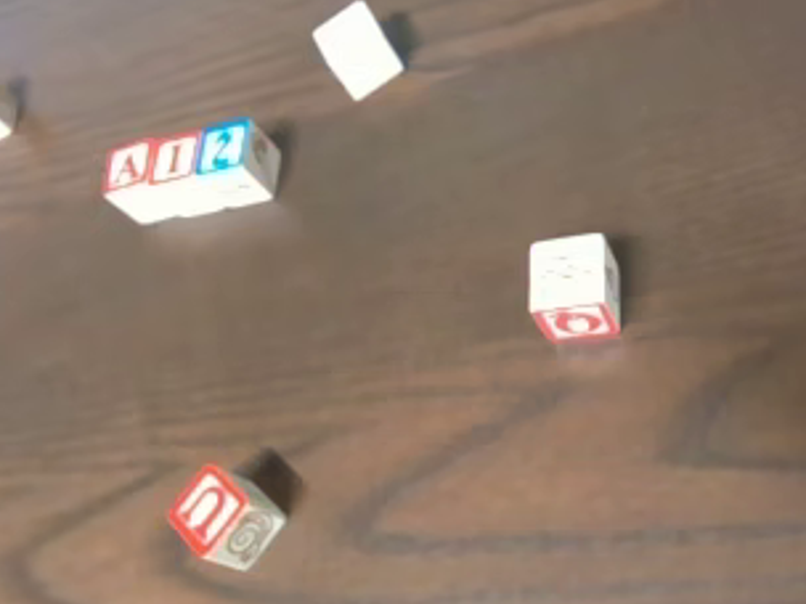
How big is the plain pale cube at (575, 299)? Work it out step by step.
True size ~ 4.1 cm
Endpoints: (575, 237), (575, 340)
Size in the image = 340 - 237 = 103 px
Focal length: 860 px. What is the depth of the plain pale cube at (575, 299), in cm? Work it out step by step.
Depth = focal length * true size / size in the image = 860 * 4.1 / 103 = 34.2 cm
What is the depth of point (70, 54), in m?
0.558
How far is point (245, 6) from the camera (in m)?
0.509
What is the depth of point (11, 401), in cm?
46.6
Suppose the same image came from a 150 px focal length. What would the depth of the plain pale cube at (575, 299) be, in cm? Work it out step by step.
Depth = focal length * true size / size in the image = 150 * 4.1 / 103 = 6.0 cm
